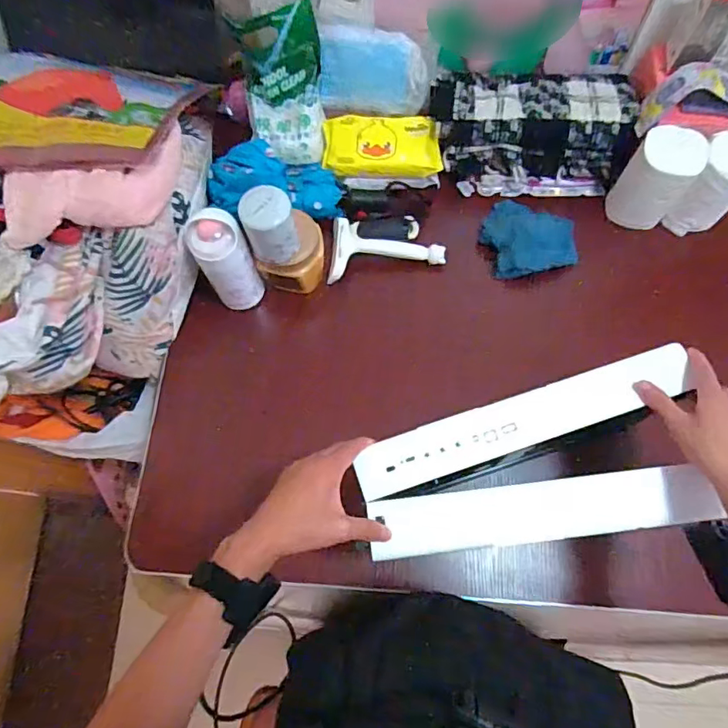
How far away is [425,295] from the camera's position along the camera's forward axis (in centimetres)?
81.6

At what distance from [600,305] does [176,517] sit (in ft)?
2.322

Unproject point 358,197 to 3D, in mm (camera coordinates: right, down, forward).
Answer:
(-8, -260, 803)

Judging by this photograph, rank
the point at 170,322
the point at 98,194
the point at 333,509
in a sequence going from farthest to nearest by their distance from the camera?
the point at 170,322
the point at 98,194
the point at 333,509

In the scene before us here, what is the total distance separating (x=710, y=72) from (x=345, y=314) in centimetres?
58.7

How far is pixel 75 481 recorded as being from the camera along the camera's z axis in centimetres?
148.6

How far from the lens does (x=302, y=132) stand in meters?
0.806

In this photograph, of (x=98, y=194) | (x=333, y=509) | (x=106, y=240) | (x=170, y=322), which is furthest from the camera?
(x=170, y=322)

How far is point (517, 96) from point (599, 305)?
0.338 m

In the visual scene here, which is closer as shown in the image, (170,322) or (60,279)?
(60,279)

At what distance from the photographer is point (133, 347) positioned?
0.763 meters

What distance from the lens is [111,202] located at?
617mm

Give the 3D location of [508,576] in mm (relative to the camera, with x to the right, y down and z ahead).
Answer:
(182, 267, 650)

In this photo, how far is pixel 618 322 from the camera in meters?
0.798

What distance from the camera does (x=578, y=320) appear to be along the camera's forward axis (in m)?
0.810

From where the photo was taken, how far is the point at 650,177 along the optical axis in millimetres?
711

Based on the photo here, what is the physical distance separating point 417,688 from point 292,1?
2.780 ft

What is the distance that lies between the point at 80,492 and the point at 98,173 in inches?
46.71

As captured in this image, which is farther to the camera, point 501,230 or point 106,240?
point 501,230

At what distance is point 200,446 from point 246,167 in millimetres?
412

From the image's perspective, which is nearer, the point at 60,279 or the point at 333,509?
the point at 333,509

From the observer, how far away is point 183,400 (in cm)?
75.5

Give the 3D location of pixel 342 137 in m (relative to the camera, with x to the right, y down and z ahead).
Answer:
(-0.032, -0.347, 0.791)
